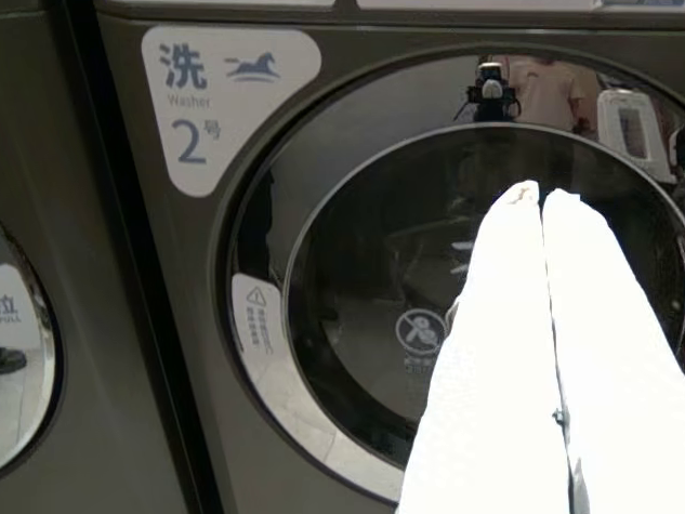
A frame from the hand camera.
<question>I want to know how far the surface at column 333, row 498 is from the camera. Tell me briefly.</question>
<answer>Depth: 86.1 cm.</answer>
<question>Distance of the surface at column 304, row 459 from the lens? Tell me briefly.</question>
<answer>Looks like 83.3 cm.</answer>
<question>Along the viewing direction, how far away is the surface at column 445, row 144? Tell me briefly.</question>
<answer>I'd estimate 62.3 cm.</answer>
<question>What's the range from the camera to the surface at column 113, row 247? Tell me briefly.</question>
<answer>77.5 cm or so.</answer>
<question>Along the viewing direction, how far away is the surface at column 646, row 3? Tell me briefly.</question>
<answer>51.9 cm, roughly.</answer>
